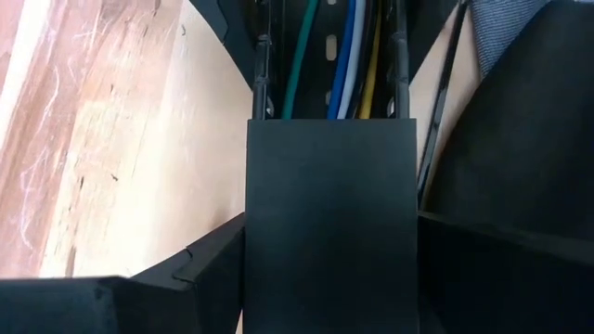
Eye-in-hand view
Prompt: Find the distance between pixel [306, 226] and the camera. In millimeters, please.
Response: 84 millimeters

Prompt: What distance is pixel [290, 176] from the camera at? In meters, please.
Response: 0.085 meters

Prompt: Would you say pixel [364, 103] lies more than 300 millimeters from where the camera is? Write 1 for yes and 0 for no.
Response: 0

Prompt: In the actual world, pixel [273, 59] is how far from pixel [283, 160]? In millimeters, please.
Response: 43 millimeters

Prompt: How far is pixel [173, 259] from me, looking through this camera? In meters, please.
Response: 0.066 meters

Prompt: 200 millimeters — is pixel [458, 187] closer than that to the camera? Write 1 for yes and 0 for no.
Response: 1

